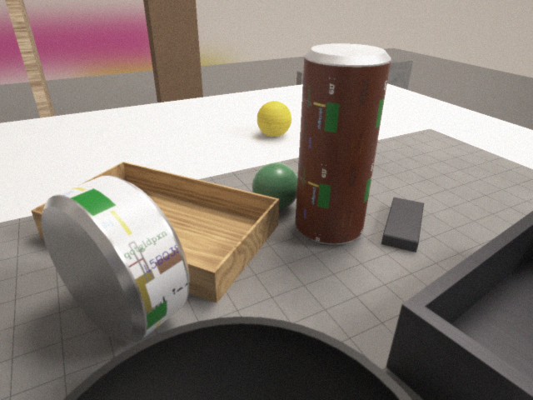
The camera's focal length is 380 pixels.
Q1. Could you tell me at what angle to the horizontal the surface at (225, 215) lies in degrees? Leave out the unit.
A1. 1

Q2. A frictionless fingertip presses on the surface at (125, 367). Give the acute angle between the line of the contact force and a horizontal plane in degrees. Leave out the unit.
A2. 9

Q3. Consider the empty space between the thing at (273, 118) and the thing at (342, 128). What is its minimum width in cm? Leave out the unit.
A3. 16

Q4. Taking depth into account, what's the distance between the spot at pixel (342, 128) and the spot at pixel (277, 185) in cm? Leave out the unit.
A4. 8

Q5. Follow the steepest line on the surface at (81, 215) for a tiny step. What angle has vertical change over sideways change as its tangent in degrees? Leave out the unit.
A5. 46

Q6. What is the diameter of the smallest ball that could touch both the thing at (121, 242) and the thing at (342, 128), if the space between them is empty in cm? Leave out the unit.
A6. 11

